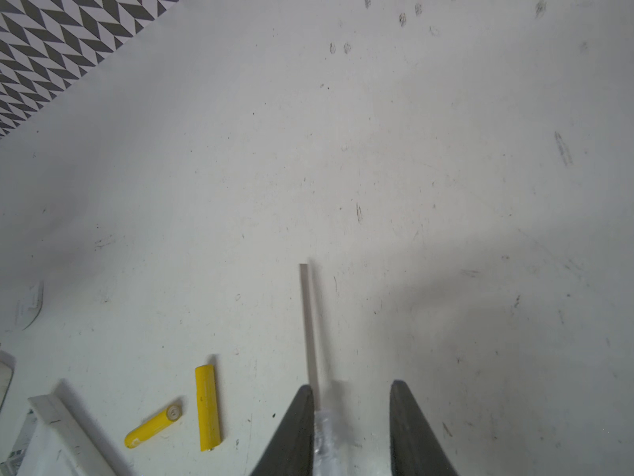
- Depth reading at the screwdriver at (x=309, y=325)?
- approximately 5.7 inches
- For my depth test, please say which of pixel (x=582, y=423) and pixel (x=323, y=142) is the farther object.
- pixel (x=323, y=142)
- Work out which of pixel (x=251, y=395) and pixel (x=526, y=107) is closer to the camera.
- pixel (x=526, y=107)
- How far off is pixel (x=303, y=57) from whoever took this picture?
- approximately 8.4 inches
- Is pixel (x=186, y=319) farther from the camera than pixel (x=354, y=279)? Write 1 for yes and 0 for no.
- 1
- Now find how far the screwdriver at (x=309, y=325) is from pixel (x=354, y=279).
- approximately 1.4 inches
